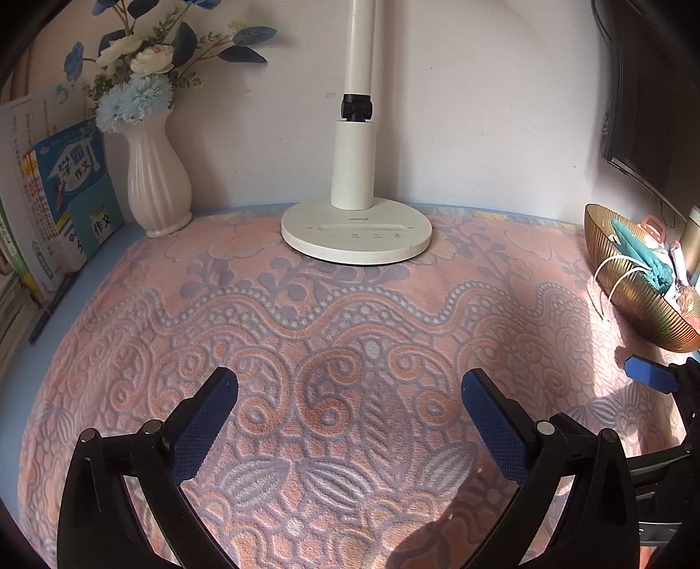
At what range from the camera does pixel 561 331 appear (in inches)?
7.05

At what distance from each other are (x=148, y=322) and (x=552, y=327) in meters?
0.336

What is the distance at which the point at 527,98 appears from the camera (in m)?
0.253

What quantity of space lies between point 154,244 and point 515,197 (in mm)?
538

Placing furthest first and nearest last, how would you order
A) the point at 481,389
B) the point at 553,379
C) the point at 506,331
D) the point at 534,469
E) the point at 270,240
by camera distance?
the point at 270,240 → the point at 506,331 → the point at 553,379 → the point at 481,389 → the point at 534,469

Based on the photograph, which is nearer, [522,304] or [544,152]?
[522,304]

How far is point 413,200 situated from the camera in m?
0.376

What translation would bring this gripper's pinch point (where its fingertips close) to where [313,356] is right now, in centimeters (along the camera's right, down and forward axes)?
(-2.1, 0.6, 3.4)

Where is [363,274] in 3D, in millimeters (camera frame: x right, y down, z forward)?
(14, -15, 226)

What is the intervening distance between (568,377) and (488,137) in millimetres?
334

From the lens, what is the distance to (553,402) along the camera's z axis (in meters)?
0.132

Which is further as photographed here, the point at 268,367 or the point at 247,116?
the point at 247,116

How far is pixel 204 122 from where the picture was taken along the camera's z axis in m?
0.274

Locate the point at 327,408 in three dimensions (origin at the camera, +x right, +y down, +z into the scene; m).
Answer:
(-0.011, 0.064, 0.140)

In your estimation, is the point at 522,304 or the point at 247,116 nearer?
the point at 522,304

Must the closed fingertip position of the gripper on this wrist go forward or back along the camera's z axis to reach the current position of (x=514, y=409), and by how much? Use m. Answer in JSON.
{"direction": "back", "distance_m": 0.060}

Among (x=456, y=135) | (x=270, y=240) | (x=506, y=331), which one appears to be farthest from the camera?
(x=456, y=135)

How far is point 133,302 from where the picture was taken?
0.187 meters

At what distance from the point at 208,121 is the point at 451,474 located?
438 millimetres

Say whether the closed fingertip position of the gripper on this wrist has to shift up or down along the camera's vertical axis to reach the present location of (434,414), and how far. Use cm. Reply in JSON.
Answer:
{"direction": "down", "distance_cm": 3.5}

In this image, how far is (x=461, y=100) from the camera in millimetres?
272

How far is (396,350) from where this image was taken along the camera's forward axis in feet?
0.558

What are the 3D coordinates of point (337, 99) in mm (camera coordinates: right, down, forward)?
(-11, -243, 276)

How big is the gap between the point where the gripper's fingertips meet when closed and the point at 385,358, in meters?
0.043

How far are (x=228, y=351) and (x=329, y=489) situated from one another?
0.350 ft

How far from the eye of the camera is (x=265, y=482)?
10.4cm

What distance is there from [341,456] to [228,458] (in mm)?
60
